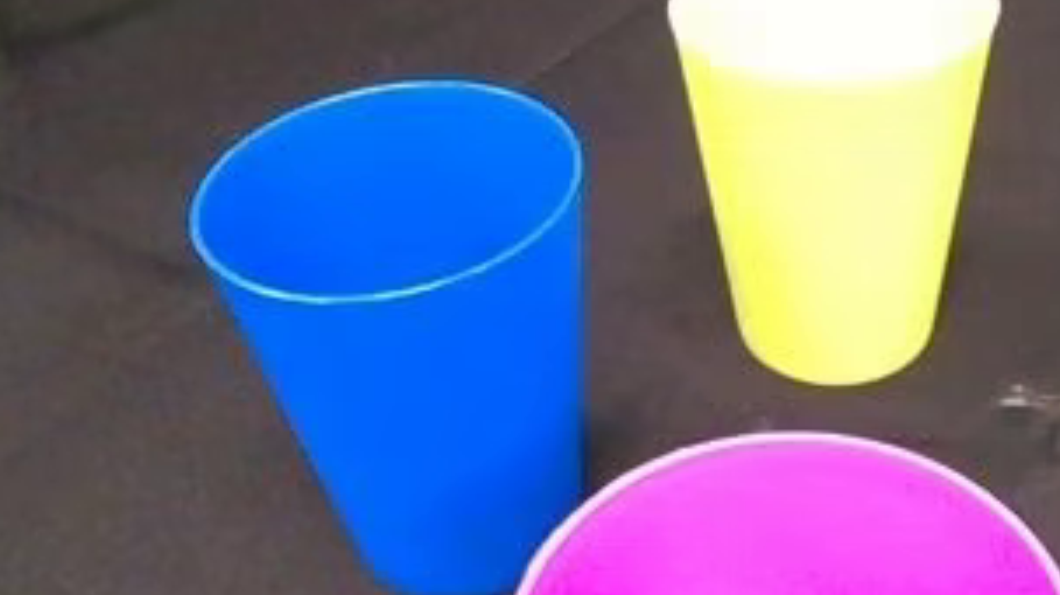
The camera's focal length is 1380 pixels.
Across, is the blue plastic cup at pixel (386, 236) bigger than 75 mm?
No.
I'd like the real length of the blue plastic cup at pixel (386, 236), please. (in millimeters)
Physically, the blue plastic cup at pixel (386, 236) is about 92 mm in length.
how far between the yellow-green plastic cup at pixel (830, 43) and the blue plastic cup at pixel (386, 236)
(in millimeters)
The yellow-green plastic cup at pixel (830, 43) and the blue plastic cup at pixel (386, 236) sit about 103 mm from each other.
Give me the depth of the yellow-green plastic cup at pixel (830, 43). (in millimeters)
The yellow-green plastic cup at pixel (830, 43) sits 298 mm from the camera.
